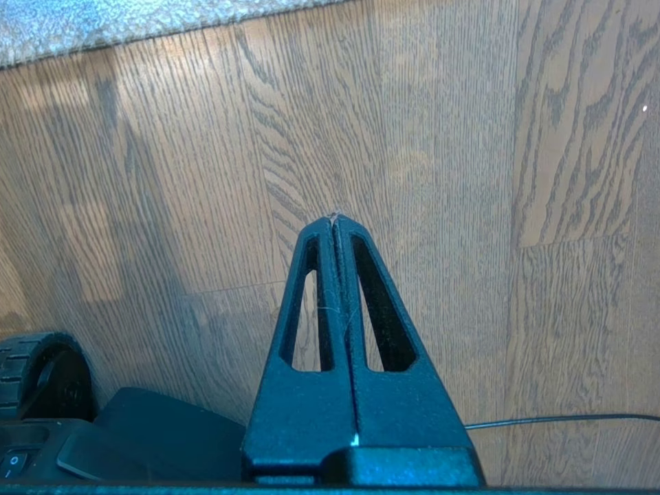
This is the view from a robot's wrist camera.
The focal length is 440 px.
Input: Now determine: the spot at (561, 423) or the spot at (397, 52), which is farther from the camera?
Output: the spot at (561, 423)
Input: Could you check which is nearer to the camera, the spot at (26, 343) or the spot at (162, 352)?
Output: the spot at (26, 343)
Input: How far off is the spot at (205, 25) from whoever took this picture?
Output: roughly 15.4in
